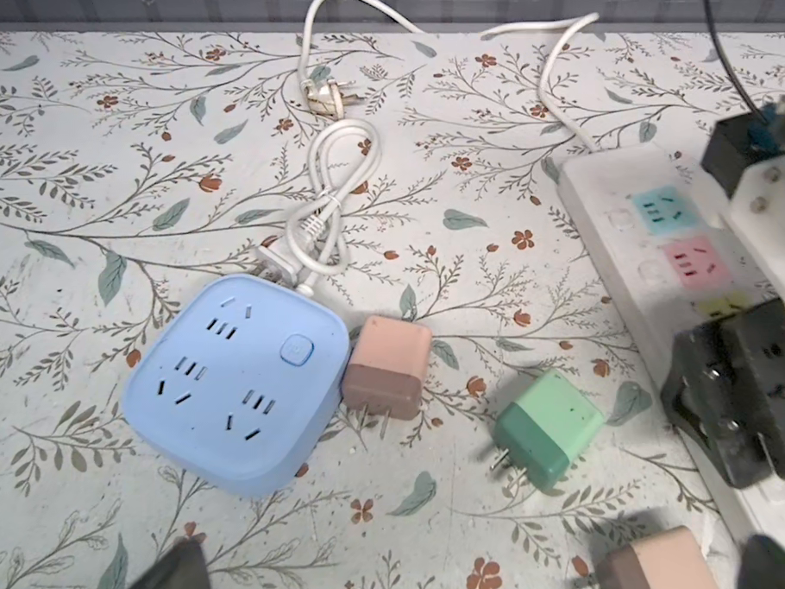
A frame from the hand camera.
(1) Taking x to grow rightward, would the offset dx = x_centre - x_object for the plug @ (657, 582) be negative or positive? Answer in JSON.
Solution: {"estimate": "negative"}
(2) To tow the plug toward the nearer side edge of the picture, do you pull it left? Answer in JSON.
Solution: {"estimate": "no"}
(3) With col = 1 - int(2 * x / width), which index would the teal socket block @ (549, 424) get, column 1 or column 0? Answer in JSON.
Solution: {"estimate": "column 0"}
(4) Does the plug fall short of being as far from the camera as the white power strip? Answer in JSON.
Solution: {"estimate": "yes"}
